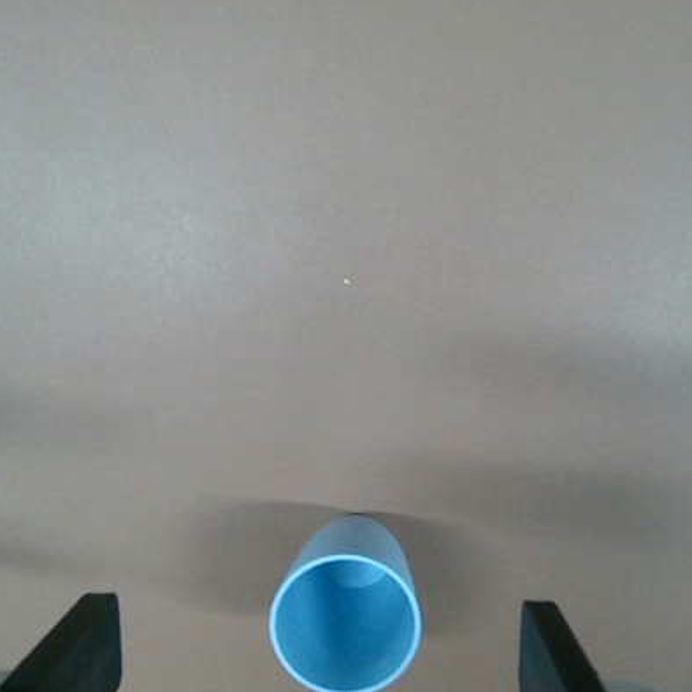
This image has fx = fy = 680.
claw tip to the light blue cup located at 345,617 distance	27.9 centimeters
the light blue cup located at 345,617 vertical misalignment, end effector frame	11.0 centimeters down
